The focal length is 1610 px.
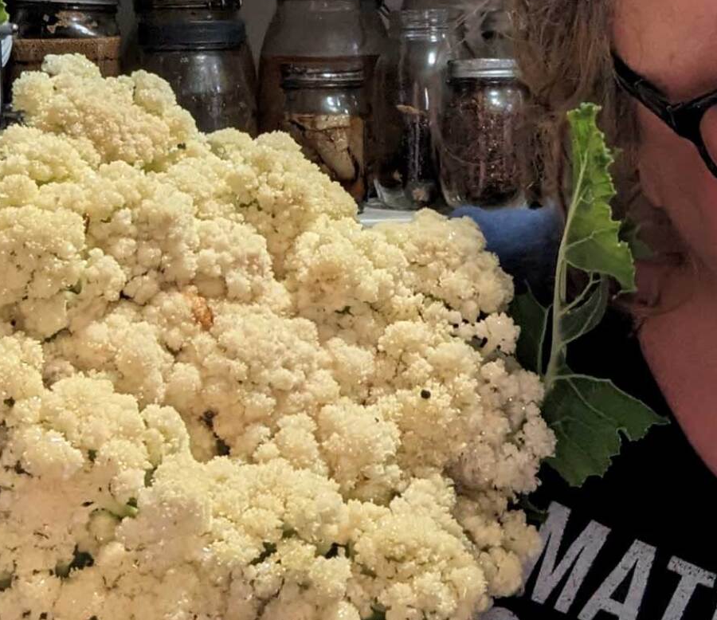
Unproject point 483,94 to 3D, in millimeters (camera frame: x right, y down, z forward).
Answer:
(117, -201, 1496)

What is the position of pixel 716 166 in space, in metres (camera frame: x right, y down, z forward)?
(0.17, -0.07, 0.73)

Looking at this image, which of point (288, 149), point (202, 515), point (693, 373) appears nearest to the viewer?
point (202, 515)

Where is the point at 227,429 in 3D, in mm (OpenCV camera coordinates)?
(-53, 49, 665)

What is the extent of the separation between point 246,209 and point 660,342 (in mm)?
297

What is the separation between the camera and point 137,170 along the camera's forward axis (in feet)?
2.23

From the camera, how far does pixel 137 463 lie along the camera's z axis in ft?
2.04

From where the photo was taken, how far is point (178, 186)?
69 cm

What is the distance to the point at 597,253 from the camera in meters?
0.69

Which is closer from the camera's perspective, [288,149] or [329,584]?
[329,584]

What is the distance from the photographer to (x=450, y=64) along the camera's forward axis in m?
1.51

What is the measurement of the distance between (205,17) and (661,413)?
0.86 m

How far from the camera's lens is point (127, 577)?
0.63 meters

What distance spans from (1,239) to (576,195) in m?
0.24

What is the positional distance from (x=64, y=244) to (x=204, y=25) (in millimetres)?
931

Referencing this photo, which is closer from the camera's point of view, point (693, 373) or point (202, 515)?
point (202, 515)

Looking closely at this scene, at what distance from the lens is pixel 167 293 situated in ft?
2.20

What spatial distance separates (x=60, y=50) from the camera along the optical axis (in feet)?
5.09

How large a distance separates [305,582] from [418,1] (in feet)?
3.66

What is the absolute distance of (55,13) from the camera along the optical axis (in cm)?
155

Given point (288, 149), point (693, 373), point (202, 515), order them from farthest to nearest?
point (693, 373) → point (288, 149) → point (202, 515)

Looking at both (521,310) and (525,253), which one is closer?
(521,310)

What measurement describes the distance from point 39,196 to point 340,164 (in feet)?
2.97
